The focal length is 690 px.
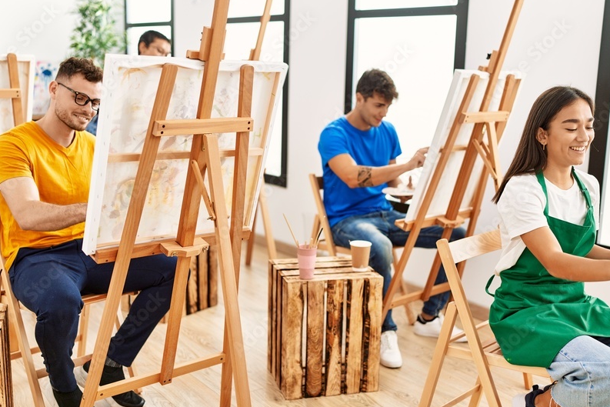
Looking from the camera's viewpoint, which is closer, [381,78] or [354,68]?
[381,78]

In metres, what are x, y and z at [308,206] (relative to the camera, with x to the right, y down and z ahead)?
(0.02, 0.02, 4.55)

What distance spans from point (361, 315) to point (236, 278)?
2.47ft

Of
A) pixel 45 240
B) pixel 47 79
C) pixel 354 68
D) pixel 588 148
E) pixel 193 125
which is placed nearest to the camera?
pixel 193 125

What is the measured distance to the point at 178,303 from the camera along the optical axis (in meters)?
2.17

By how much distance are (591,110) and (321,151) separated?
1.49m

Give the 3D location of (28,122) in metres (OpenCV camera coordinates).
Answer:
(-0.97, -0.28, 2.45)

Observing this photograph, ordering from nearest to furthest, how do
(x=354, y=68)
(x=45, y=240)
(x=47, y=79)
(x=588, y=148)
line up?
(x=45, y=240)
(x=588, y=148)
(x=354, y=68)
(x=47, y=79)

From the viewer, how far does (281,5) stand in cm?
458

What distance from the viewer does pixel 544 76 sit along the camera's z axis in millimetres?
3153

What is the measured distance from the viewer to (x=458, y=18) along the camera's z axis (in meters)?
3.51

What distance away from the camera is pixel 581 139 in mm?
2000

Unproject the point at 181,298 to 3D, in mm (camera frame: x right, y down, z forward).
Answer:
(-386, 299, 2175)

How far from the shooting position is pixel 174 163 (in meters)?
2.02

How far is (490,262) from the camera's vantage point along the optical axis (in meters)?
3.41

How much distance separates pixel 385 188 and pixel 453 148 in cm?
75

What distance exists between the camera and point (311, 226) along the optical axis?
4.09 metres

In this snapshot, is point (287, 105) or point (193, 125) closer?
point (193, 125)

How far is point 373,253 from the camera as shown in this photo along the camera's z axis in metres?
3.06

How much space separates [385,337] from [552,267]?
49.8 inches

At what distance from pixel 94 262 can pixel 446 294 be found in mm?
1710

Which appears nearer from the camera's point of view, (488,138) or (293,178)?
(488,138)

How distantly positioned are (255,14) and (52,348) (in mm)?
3206
